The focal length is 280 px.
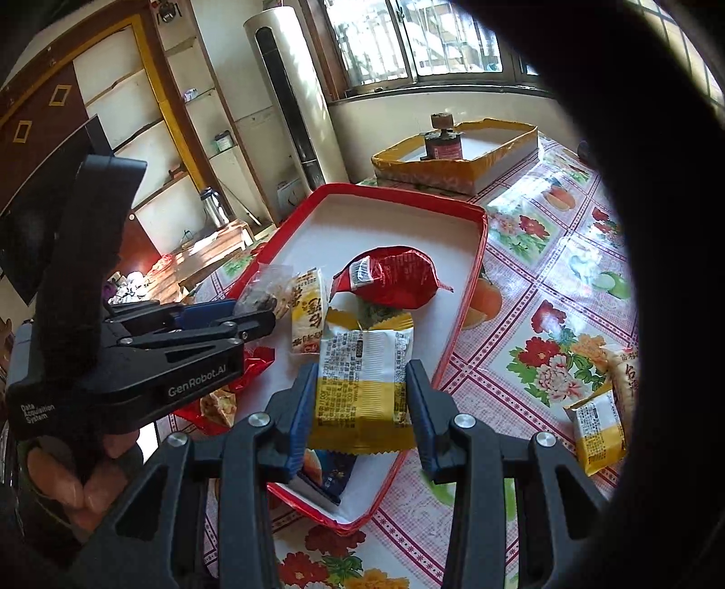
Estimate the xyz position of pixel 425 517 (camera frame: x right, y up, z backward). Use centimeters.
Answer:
(4.2, -14.0, -13.5)

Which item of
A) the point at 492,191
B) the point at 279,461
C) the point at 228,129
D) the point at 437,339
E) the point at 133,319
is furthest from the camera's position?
the point at 228,129

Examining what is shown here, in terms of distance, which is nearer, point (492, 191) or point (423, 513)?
point (423, 513)

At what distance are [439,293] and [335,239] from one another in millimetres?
130

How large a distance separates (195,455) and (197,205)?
82.77 inches

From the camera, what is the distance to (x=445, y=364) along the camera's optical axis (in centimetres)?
16.9

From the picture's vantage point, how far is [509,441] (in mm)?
69

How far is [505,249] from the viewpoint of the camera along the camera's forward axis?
26.5cm

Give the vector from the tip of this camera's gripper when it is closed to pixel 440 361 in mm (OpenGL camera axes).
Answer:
(55, -7, -57)

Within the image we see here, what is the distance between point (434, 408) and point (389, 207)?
25.7cm

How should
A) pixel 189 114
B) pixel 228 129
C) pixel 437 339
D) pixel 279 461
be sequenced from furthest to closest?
pixel 228 129, pixel 189 114, pixel 437 339, pixel 279 461

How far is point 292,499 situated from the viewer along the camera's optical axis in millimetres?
135

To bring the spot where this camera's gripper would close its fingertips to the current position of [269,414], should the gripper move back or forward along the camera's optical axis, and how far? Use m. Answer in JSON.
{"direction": "back", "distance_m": 0.049}

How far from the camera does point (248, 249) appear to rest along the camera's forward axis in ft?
1.206

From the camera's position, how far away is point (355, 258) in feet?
0.678

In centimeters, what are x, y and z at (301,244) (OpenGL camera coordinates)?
(-6.6, 6.1, -30.5)

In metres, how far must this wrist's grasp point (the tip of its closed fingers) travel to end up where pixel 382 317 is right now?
0.077

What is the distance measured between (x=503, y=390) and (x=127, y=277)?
2283 mm

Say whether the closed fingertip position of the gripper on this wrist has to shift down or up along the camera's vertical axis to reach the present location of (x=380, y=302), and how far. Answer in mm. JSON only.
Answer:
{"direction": "up", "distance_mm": 34}

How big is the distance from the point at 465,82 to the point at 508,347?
60.10 inches

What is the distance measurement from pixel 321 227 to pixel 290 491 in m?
0.266

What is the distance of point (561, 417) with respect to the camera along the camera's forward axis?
0.151m

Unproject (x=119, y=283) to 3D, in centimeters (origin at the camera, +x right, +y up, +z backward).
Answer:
(-174.4, 11.4, -146.5)

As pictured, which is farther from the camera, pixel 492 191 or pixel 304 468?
pixel 492 191

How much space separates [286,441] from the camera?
0.230 ft

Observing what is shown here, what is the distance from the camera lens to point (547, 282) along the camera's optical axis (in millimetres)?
235

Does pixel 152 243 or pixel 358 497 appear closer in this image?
pixel 358 497
